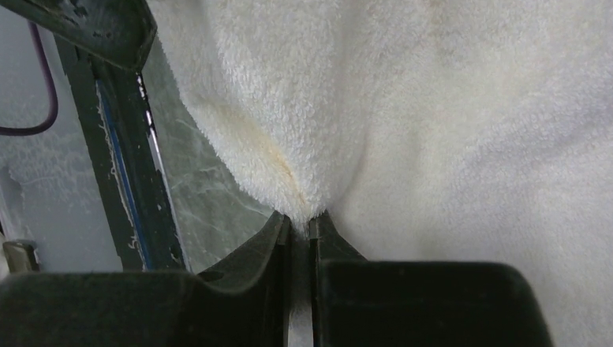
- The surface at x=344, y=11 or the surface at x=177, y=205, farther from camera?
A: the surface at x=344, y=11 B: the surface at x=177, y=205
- B: the surface at x=177, y=205
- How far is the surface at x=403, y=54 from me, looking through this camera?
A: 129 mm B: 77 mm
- A: 129 mm
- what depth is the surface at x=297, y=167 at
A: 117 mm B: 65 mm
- A: 117 mm
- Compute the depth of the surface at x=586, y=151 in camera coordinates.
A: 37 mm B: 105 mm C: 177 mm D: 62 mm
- B: 105 mm
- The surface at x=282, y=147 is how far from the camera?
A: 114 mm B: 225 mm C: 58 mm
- A: 114 mm
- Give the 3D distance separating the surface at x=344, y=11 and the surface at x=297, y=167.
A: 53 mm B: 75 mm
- A: 53 mm
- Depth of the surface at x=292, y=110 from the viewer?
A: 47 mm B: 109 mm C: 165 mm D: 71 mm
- B: 109 mm
